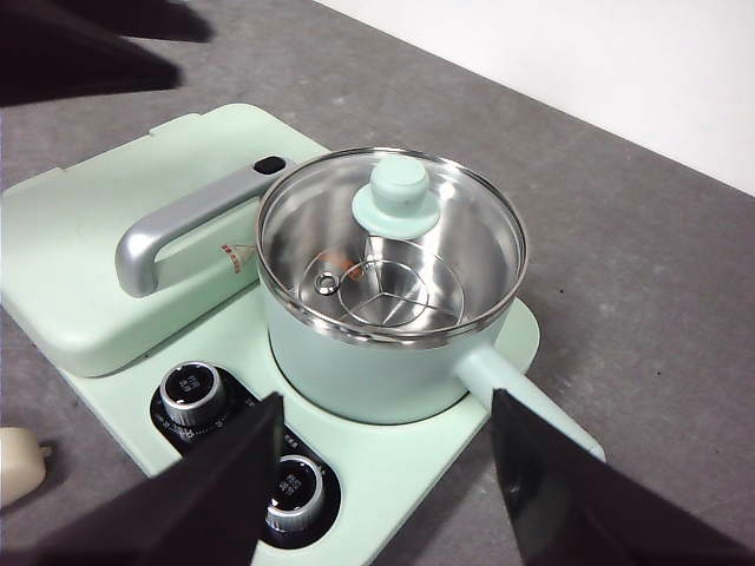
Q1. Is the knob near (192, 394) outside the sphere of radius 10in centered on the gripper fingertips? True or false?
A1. False

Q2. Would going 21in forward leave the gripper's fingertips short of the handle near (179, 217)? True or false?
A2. False

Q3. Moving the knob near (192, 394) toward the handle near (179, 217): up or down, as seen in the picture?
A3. Up

